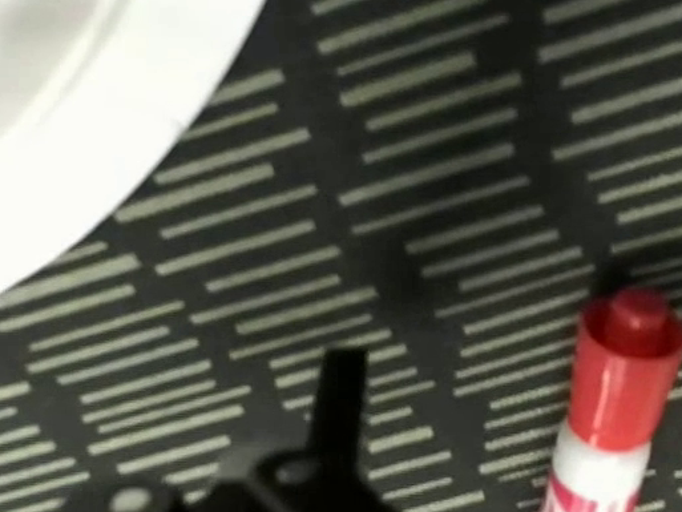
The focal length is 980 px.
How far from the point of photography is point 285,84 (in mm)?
145

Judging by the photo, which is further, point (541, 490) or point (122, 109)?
point (541, 490)

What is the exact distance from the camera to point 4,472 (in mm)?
194

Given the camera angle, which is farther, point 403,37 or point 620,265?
point 620,265

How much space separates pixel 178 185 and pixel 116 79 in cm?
2.1

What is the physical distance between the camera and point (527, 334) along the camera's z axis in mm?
171

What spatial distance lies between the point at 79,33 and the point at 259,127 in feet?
0.093

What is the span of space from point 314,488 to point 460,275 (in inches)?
2.33

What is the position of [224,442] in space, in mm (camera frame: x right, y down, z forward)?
(-22, 36, 188)

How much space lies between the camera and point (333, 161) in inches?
5.98

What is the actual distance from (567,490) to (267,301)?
0.064m

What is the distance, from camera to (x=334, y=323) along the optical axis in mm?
171

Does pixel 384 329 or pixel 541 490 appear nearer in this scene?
pixel 384 329

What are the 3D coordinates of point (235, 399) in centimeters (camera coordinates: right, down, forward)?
(-1.9, 2.7, 18.2)

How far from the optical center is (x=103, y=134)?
147mm

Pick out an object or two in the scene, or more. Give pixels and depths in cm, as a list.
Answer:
- pen [605, 452]: 16.5 cm

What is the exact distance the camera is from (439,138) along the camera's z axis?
0.490ft

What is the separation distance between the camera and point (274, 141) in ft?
0.494
